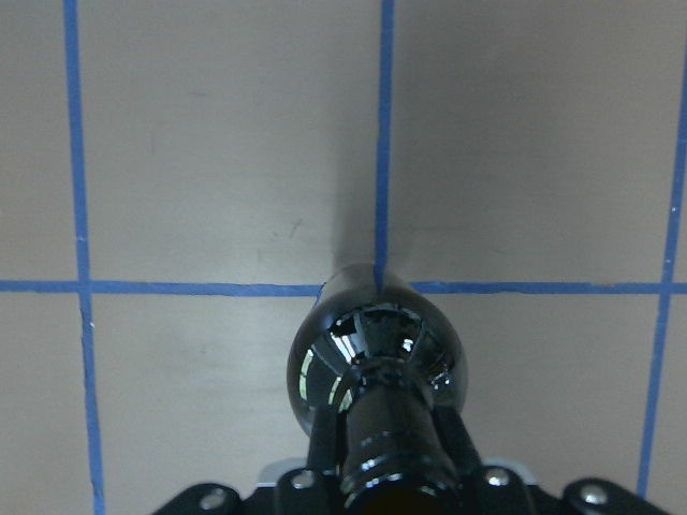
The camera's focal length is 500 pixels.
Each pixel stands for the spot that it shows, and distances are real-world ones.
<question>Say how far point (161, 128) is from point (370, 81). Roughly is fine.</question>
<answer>0.17m</answer>
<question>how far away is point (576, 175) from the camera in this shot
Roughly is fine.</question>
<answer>0.40m</answer>
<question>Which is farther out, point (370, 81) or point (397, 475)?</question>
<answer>Point (370, 81)</answer>
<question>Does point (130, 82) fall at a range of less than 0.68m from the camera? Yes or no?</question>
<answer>Yes</answer>
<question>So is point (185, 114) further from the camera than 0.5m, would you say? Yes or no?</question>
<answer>No</answer>
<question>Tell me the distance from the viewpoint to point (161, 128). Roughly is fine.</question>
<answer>0.39m</answer>
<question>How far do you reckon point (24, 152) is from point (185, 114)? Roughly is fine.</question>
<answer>0.13m</answer>
